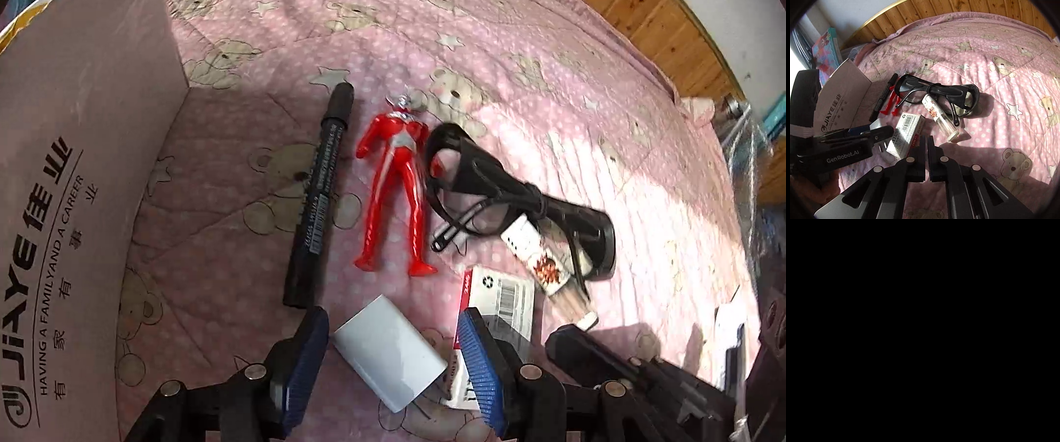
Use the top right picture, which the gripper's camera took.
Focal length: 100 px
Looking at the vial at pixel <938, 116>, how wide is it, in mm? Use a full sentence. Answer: The real-world width of the vial at pixel <938, 116> is close to 18 millimeters.
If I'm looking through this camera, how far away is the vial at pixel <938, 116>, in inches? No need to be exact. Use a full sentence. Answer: The distance from the camera to the vial at pixel <938, 116> is 5 inches.
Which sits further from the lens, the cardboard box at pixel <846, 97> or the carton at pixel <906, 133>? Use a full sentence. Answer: Between the carton at pixel <906, 133> and the cardboard box at pixel <846, 97>, the object deeper in the scene is the cardboard box.
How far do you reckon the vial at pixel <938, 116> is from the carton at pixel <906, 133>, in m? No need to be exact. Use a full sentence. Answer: The distance from the vial at pixel <938, 116> to the carton at pixel <906, 133> is 0.05 meters.
